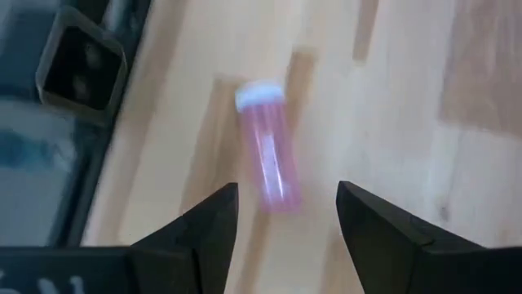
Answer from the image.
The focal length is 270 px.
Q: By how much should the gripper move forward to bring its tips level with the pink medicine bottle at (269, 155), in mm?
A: 38mm
